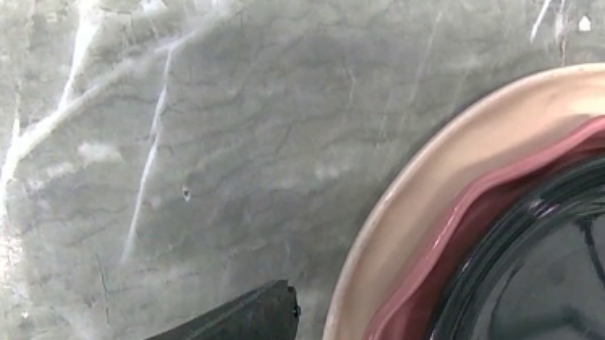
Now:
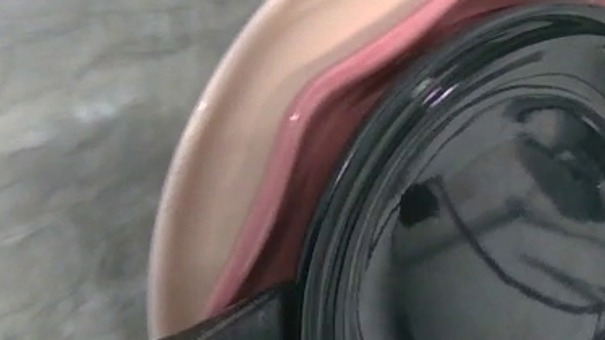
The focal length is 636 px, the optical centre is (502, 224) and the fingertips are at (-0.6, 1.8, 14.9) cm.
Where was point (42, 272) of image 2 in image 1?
[264, 274]
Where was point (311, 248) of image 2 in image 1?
[452, 292]
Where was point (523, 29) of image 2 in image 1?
out of view
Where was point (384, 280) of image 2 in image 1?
[489, 330]
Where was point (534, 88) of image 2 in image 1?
out of view
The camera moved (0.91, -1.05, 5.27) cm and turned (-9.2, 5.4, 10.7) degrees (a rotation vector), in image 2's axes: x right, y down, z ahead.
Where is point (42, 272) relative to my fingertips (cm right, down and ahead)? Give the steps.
Match in image 1: (264, 274)
Lens distortion: small
Without the rotation = (264, 274) rotated by (9.2, -5.4, -10.7) degrees = (199, 223)
Disparity in x = 199 − 42 = 157 px
Pixels from centre = 199 − 502 = -303 px
Depth = (focal length × move right − pixels from centre × move ahead) ÷ disparity = (636 × 0.91 − (-303) × 5.27) ÷ 157 = (578.76 − (-1596.81)) ÷ 157 = 2175.57 ÷ 157 = 13.9 cm
Right of the camera ≈ -10.2 cm
Down from the camera ≈ 1.1 cm
From the fingertips = (right, down, depth) − fingertips = (-10.2, 1.1, 13.9) − (-0.6, 1.8, 14.9) = (-9.6, -0.7, -1.0) cm
Is that point where the fingertips would close? no
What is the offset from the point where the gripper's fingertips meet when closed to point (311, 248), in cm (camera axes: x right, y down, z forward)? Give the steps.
Match in image 1: (452, 292)
Lens distortion: small
Without the rotation = (452, 292) rotated by (9.2, -5.4, -10.7) degrees = (396, 204)
Disparity in x = 396 − 311 = 85 px
Pixels from centre = 396 − 502 = -106 px
Depth = (focal length × move right − pixels from centre × move ahead) ÷ disparity = (636 × 0.91 − (-106) × 5.27) ÷ 85 = (578.76 − (-558.62)) ÷ 85 = 1137.38 ÷ 85 = 13.4 cm
Right of the camera = (x − centre x) × depth ÷ focal length = (311 − 502) × 13.4 ÷ 636 = -4.0 cm
Down from the camera = (y − centre y) × depth ÷ focal length = (248 − 224) × 13.4 ÷ 636 = 0.5 cm
From the fingertips = (right, down, depth) − fingertips = (-4.0, 0.5, 13.4) − (-0.6, 1.8, 14.9) = (-3.4, -1.3, -1.5) cm
Is that point where the fingertips would close? no
